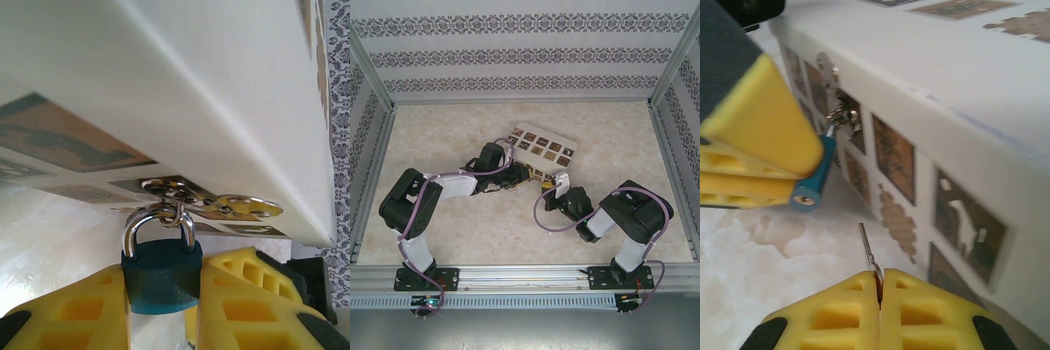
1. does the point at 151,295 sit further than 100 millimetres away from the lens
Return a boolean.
false
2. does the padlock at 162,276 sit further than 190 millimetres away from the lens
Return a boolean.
false
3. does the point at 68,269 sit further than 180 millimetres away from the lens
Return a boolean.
false
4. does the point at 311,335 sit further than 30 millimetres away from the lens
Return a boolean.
true
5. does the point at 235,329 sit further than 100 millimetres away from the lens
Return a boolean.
false
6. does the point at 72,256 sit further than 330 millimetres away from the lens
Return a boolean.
false
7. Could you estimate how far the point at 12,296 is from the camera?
119 millimetres
